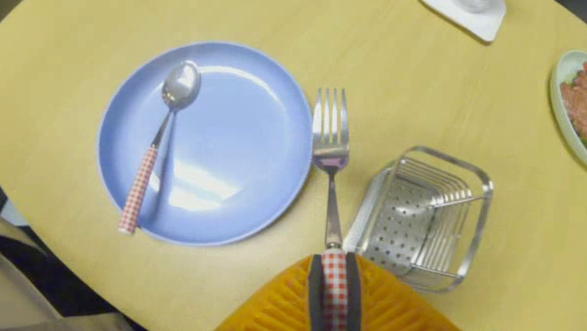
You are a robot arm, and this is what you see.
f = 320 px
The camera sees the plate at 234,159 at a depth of 0.302 meters.
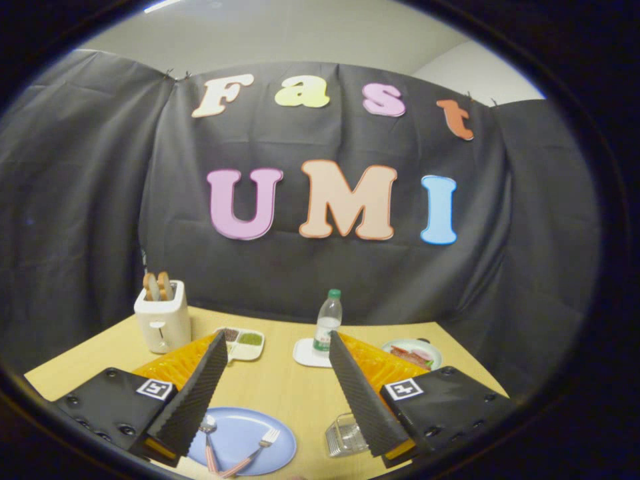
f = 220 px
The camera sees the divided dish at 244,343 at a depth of 0.519 meters.
